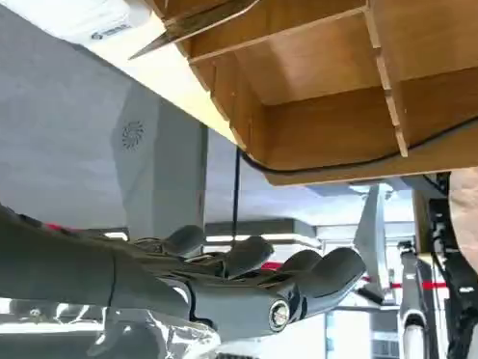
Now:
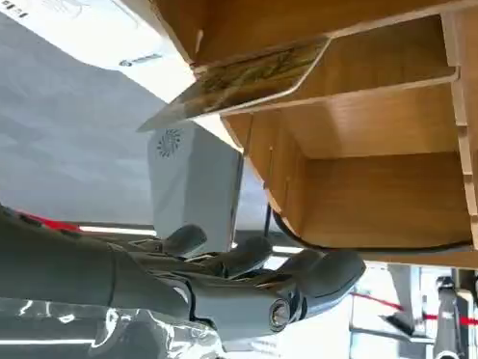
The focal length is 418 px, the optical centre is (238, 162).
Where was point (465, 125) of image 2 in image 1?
[380, 47]
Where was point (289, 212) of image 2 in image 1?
[253, 148]
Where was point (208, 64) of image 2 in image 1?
[176, 15]
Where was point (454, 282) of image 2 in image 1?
[415, 247]
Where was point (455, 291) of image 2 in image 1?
[416, 255]
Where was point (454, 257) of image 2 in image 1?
[388, 166]
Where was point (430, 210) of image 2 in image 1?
[366, 133]
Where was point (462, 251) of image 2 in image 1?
[393, 160]
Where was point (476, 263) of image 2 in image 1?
[404, 169]
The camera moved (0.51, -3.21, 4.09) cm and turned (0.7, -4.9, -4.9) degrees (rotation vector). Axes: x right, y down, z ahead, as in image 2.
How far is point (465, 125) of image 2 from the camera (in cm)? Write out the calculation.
Same point in image 1: (380, 47)
Lens distortion: small
With the camera's turn undone = (380, 47) rotated by (-0.7, 4.9, 4.9) degrees = (430, 63)
Shift in y = 63 - 125 = -62 px
Pixels from centre = 63 - 162 = -99 px
Depth = (focal length * move down - pixels from centre * move ahead) / shift = (418 * (-3.21) - (-99) * 4.09) / (-62) = (-1341.78 - (-404.91)) / (-62) = -936.87 / (-62) = 15.1 cm
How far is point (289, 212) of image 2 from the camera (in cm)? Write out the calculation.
Same point in image 1: (253, 148)
Lens distortion: small
With the camera's turn undone = (253, 148) rotated by (-0.7, 4.9, 4.9) degrees = (290, 156)
Shift in y = 156 - 212 = -56 px
Pixels from centre = 156 - 162 = -6 px
Depth = (focal length * move down - pixels from centre * move ahead) / shift = (418 * (-3.21) - (-6) * 4.09) / (-56) = (-1341.78 - (-24.54)) / (-56) = -1317.24 / (-56) = 23.5 cm
